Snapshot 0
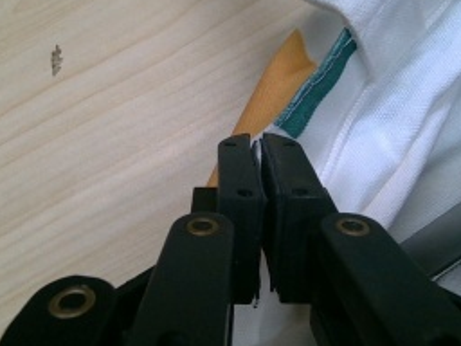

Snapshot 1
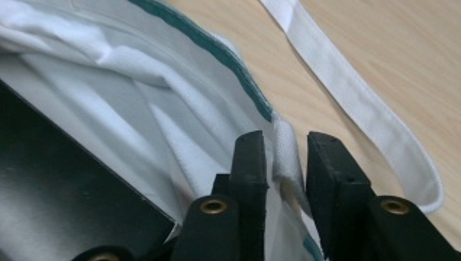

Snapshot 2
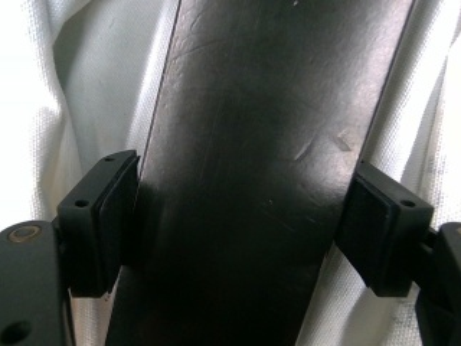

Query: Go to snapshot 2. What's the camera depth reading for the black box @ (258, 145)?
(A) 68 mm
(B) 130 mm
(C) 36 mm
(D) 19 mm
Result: A
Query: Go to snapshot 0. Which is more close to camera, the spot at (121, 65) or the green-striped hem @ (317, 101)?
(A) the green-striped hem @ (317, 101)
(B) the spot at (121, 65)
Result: A
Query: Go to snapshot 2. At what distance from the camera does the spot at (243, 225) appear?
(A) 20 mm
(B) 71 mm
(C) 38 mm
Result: B
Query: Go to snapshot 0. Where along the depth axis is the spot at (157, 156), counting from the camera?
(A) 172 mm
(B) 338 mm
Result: A
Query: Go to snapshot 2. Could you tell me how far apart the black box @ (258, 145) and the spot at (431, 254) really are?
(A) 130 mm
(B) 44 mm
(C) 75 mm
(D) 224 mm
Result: B
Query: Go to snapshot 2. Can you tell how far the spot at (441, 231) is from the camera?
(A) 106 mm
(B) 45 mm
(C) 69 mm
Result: C
